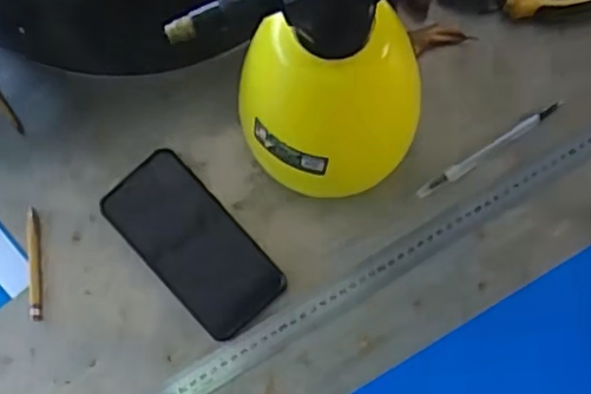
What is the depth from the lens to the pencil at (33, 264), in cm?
58.6
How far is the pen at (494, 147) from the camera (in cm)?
59.7
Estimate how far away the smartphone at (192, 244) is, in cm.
58.3
